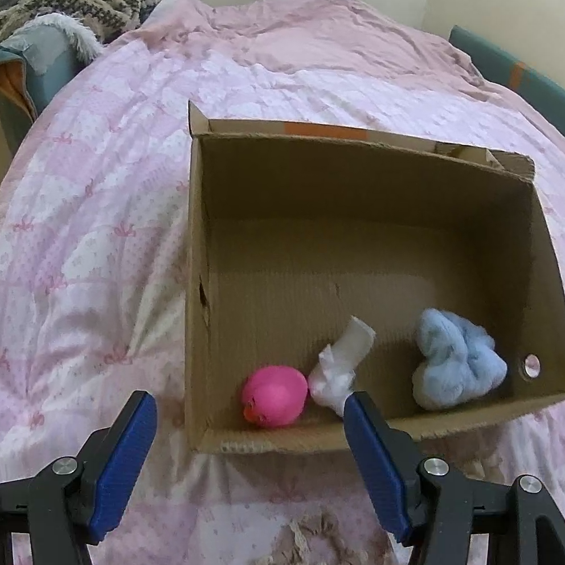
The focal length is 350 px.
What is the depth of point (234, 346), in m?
0.268
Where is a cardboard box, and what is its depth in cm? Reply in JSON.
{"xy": [312, 225], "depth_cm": 30.2}
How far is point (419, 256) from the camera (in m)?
0.301
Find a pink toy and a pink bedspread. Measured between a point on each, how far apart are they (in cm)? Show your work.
Pink toy: at (274, 392), depth ~ 22.4 cm
Pink bedspread: at (75, 307), depth ~ 27.8 cm
Offset in the image plane ~ 17.6 cm
Depth offset = 27.8 - 22.4 = 5.4 cm
Total distance = sqrt(offset in the image plane**2 + depth offset**2) = sqrt(17.6**2 + 5.4**2) = 18.4 cm
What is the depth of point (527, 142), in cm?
63.2
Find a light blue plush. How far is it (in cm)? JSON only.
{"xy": [461, 367], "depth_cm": 21.7}
